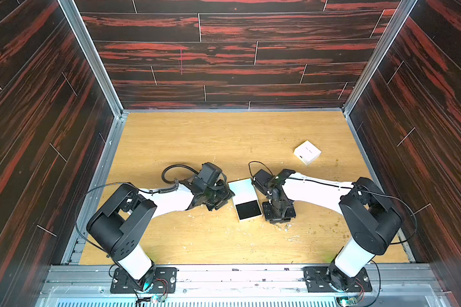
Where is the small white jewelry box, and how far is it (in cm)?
(308, 152), 102.6 cm
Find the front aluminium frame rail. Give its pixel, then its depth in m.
(423, 279), 0.768 m
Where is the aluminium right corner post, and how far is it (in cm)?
(386, 41), 93.1 cm
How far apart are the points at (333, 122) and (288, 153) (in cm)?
30.8
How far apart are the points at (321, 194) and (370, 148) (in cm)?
69.7
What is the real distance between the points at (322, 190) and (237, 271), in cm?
44.0
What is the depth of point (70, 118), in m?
0.878
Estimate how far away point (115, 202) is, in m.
0.486
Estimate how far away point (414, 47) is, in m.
0.820
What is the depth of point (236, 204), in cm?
88.2
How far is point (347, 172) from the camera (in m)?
0.995
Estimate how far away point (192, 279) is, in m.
0.766
